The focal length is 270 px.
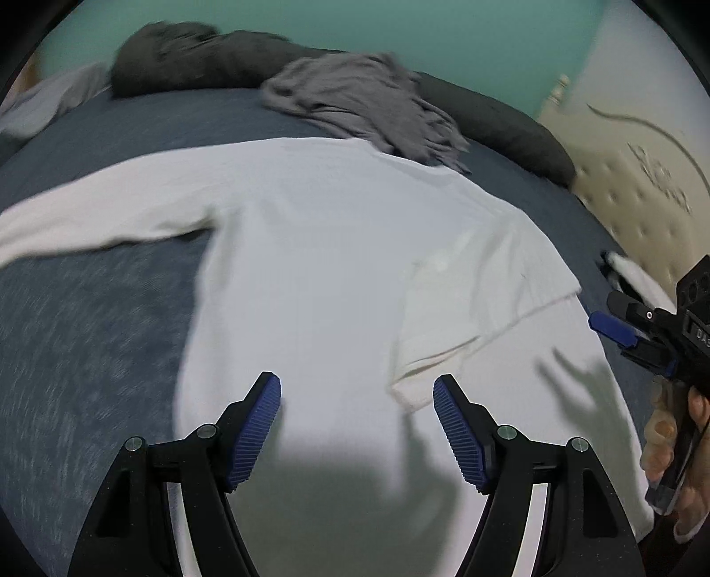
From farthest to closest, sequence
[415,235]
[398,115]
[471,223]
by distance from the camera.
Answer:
[398,115] → [471,223] → [415,235]

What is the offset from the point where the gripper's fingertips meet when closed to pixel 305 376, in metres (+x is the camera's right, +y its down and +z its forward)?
(-0.030, 0.008, 0.025)

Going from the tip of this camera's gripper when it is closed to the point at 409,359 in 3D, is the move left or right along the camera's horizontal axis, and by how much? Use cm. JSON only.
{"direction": "right", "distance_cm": 3.6}

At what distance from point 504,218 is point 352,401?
0.40 m

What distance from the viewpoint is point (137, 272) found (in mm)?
154

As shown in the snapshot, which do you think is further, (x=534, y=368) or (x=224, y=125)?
(x=224, y=125)

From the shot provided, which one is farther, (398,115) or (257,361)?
(398,115)

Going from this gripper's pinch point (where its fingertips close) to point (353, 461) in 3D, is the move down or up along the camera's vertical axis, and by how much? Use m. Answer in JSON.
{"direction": "down", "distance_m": 0.052}

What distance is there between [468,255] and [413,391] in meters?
0.18

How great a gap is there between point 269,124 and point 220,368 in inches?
16.47

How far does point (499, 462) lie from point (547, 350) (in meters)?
0.24

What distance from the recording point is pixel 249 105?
16.95 inches

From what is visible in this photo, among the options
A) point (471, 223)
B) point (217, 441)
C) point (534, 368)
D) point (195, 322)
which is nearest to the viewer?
point (217, 441)

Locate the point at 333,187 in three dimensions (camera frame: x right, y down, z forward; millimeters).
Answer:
(-26, -129, 284)

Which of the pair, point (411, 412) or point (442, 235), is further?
point (442, 235)

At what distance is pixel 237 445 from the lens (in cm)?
6.7

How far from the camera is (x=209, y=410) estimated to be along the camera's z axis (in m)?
0.12

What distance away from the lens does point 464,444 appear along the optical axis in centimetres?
7.6

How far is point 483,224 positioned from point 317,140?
268mm

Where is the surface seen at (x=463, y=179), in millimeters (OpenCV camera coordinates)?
(199, -232, 446)

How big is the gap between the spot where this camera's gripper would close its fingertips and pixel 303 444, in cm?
5.0

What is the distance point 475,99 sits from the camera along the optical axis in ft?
2.20

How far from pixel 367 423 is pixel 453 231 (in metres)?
0.25

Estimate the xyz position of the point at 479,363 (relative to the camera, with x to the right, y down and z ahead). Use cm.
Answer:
(9.9, 4.8, 20.0)

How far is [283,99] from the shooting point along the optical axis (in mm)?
422

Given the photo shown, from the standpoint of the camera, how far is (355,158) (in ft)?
1.15

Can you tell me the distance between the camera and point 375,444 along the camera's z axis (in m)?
0.14
